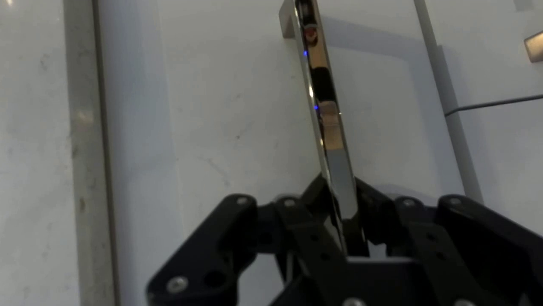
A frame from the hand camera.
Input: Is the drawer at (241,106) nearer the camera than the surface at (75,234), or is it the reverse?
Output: the surface at (75,234)
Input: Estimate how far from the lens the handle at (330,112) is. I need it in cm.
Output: roughly 14.2 centimeters
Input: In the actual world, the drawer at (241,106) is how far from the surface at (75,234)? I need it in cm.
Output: roughly 10.1 centimeters
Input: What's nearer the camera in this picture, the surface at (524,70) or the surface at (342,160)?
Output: the surface at (342,160)
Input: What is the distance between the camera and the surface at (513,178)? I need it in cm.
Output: roughly 17.5 centimeters
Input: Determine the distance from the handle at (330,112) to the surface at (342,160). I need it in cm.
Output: roughly 2.3 centimeters
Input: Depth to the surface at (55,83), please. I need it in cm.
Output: roughly 15.6 centimeters
